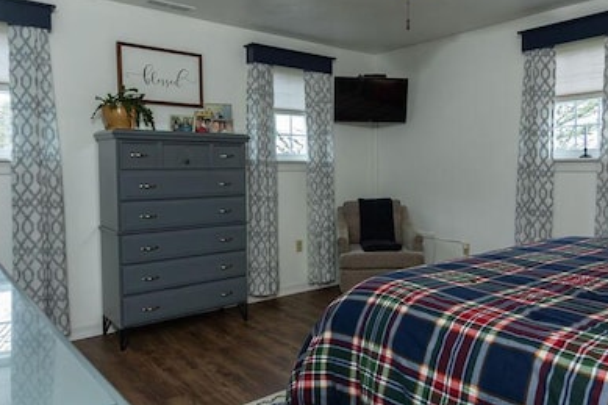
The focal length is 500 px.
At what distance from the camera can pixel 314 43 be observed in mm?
4894

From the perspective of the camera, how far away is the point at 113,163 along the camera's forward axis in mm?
3548

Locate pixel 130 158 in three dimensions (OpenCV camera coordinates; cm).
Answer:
(-115, -30, 354)

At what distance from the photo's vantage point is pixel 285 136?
4823 mm

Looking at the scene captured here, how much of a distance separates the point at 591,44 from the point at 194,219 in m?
3.22

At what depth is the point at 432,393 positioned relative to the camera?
1.45 m

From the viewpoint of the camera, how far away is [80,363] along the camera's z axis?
897mm

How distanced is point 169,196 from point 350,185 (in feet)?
7.02

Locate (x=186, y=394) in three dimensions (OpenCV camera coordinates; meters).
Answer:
(-0.62, 1.04, 2.85)

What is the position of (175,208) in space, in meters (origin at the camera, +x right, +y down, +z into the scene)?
(-0.89, 0.04, 3.73)

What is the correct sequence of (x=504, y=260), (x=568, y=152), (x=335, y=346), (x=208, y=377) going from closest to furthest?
(x=335, y=346) → (x=504, y=260) → (x=208, y=377) → (x=568, y=152)

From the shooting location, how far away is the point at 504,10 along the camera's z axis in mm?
3728

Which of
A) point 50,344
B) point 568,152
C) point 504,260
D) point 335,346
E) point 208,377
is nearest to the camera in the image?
point 50,344

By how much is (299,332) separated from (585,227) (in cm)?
229

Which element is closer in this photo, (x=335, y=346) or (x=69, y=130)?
(x=335, y=346)

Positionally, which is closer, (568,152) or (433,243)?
(568,152)

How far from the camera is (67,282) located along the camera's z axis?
380 cm

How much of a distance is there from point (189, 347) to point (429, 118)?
2983 millimetres

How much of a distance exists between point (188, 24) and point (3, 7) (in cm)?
125

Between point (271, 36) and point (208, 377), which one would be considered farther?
point (271, 36)

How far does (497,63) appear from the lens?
13.6ft

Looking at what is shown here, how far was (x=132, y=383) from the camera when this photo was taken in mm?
3010

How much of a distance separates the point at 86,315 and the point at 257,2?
2611 millimetres
